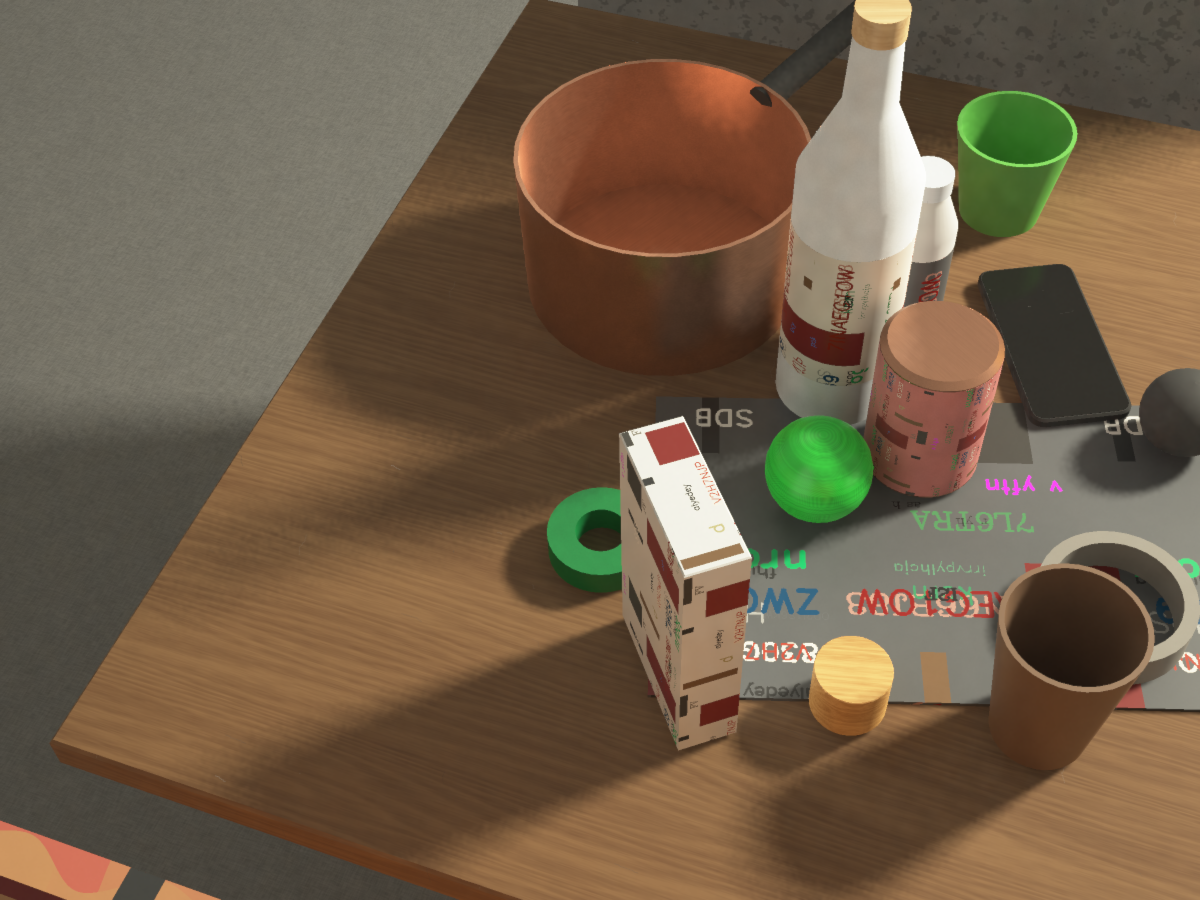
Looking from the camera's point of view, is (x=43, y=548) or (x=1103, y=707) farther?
(x=43, y=548)

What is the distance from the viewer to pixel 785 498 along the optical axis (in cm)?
98.1

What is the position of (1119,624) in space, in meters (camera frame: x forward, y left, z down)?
(0.863, -0.279, 0.094)

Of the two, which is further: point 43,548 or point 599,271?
point 43,548

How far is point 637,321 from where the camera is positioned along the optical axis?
1.057m

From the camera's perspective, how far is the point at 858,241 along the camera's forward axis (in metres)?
0.934

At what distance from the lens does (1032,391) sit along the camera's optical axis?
106.7 cm

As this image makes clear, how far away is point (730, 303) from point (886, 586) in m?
0.214

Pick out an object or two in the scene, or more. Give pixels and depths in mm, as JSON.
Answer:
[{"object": "cup", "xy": [1065, 646], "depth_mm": 902}]

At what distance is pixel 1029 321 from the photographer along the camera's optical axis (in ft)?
3.633

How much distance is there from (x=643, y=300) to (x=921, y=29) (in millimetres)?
538

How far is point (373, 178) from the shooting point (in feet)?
7.536

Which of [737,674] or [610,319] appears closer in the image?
[737,674]

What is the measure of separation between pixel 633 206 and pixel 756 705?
1.409ft

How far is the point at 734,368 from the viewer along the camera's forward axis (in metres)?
1.101

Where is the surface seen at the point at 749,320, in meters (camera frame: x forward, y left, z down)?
(1.080, -0.101, -0.087)

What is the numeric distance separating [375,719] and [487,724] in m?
0.065

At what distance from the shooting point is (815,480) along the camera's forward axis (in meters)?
0.965
